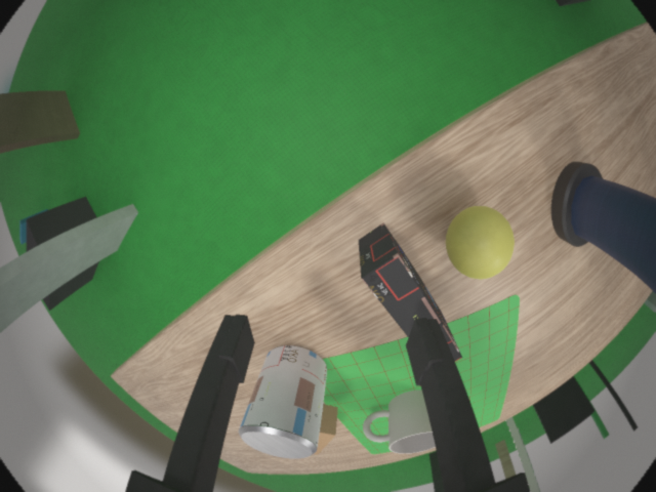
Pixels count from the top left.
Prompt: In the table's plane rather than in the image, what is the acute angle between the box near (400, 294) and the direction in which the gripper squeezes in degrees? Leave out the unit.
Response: 51

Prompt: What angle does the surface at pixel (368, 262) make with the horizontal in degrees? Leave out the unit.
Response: 90

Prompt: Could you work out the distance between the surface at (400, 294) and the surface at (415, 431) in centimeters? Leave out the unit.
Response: 20.7

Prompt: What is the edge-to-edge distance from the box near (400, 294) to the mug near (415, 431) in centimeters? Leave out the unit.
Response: 12.0

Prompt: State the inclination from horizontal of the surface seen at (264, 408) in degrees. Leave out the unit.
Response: 90

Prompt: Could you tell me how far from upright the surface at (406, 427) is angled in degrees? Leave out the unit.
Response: 2

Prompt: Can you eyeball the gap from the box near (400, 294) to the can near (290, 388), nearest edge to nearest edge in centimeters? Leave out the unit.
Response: 11.1

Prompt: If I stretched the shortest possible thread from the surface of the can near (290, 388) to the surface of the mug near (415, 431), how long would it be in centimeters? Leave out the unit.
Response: 8.2

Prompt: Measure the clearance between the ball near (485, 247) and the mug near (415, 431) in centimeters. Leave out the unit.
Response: 19.1

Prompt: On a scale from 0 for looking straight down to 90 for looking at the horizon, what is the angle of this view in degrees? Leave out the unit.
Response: 22

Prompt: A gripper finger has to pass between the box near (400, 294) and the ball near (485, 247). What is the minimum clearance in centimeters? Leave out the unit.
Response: 2.9

